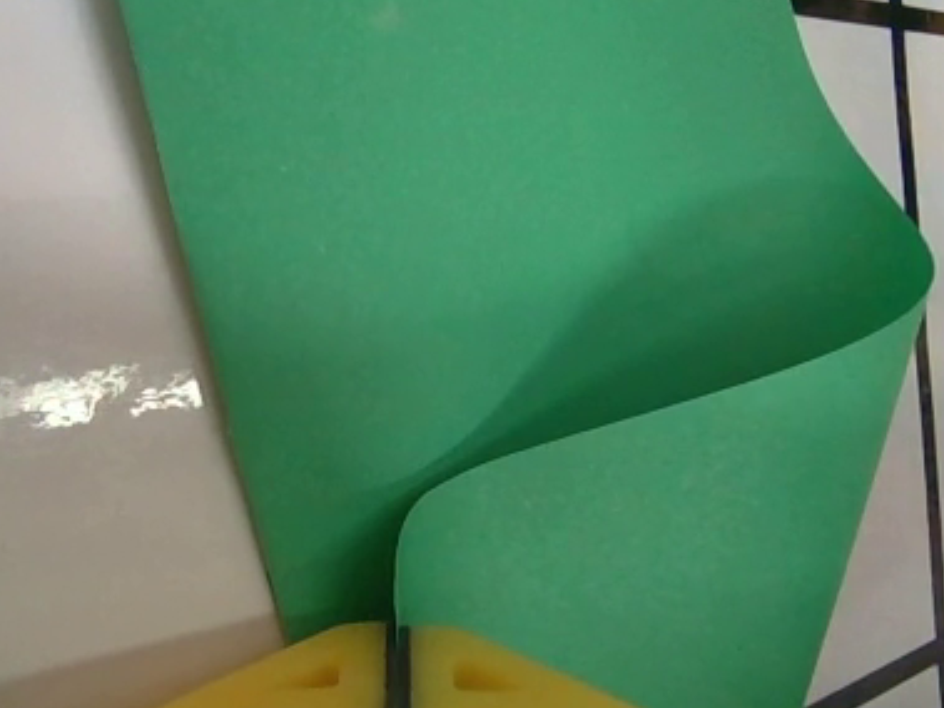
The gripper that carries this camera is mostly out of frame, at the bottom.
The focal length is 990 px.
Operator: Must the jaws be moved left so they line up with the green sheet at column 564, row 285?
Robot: No
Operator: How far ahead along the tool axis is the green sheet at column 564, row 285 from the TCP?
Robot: 3.1 cm in the pointing direction.
